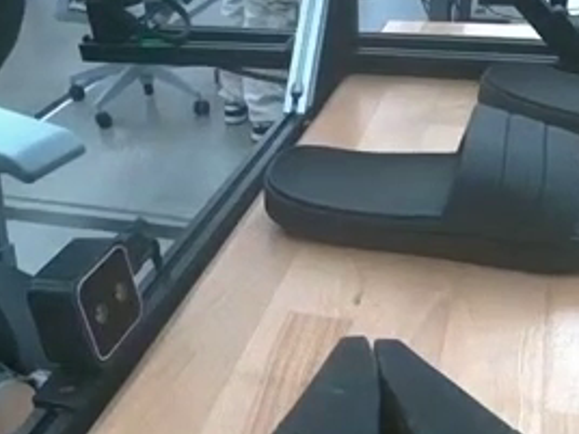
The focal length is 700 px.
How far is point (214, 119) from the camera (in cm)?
278.8
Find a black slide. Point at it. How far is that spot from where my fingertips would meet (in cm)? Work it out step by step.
Where the fingertips would meet: at (377, 381), depth ≈ 10.9 cm
Black slide: at (506, 204), depth ≈ 37.3 cm
Forward = object depth - fingertip depth = 37.3 - 10.9 = 26.4 cm
Right of the fingertips ≈ 9.5 cm
Down from the fingertips ≈ -5.0 cm
Straight-line distance = √(forward² + right² + down²) = √(26.4² + 9.5² + (-5.0)²) = 28.5 cm
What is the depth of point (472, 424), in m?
0.076
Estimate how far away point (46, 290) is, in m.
0.303
